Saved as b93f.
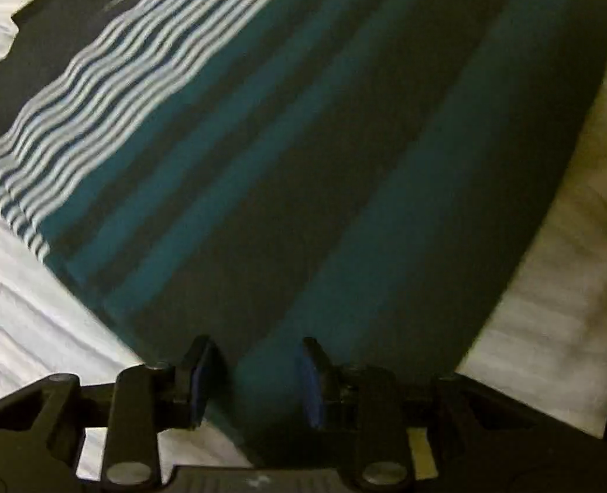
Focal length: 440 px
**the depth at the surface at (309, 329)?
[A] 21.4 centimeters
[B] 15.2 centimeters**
B

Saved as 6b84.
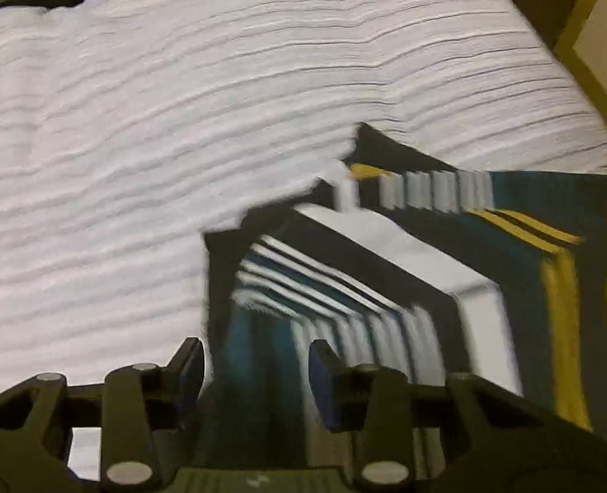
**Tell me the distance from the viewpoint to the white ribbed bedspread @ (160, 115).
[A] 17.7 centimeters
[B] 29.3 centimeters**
B

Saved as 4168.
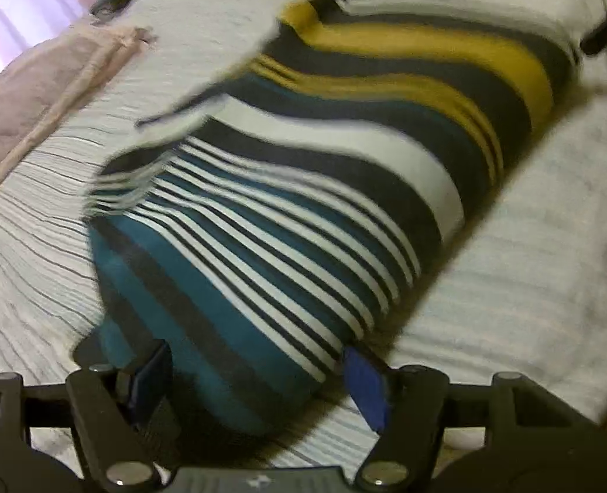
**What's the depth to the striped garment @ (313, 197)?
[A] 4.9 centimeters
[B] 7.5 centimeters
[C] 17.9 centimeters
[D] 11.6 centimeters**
C

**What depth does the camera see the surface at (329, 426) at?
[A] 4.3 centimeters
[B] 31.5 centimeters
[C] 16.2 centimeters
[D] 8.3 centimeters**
C

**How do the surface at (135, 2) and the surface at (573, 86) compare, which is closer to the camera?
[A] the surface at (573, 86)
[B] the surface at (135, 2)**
A

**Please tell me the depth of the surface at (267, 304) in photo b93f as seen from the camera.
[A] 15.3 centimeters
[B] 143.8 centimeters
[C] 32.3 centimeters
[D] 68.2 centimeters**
A

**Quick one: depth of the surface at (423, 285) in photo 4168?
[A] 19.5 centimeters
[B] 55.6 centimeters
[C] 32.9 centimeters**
A

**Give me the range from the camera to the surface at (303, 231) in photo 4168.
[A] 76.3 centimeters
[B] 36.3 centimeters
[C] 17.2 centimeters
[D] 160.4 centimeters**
C

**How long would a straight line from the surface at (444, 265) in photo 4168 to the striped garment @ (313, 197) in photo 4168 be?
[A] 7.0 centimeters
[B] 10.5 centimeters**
A

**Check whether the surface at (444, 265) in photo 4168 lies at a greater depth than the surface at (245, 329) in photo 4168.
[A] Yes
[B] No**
A

